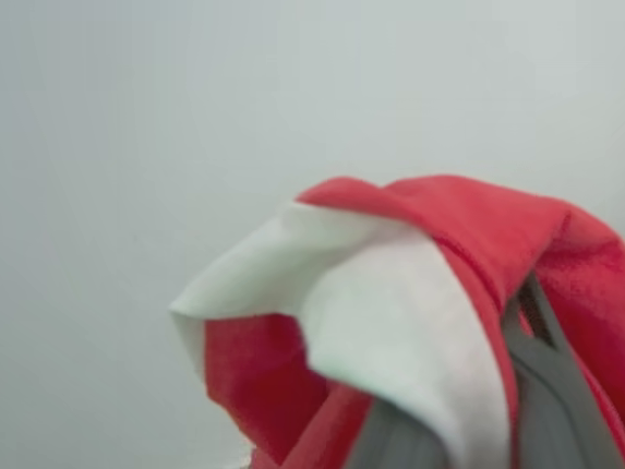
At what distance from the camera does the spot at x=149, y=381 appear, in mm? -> Approximately 651 millimetres
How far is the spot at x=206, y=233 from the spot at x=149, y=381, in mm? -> Approximately 179 millimetres
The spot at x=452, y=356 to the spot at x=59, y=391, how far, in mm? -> Approximately 621 millimetres
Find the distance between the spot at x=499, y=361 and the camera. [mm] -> Approximately 78 millimetres
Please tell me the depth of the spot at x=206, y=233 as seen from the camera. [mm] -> Approximately 610 millimetres
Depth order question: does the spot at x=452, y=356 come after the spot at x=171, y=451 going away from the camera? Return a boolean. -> False
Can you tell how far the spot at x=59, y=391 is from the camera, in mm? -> Approximately 621 millimetres
